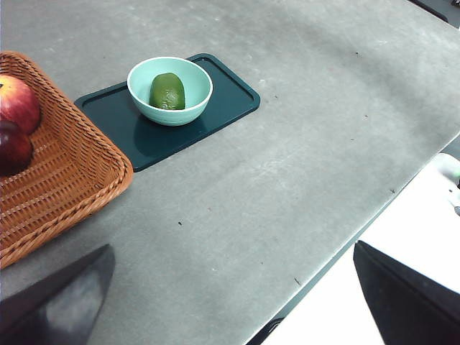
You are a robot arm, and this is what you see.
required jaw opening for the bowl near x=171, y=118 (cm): 12.0
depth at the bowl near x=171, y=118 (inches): 18.4
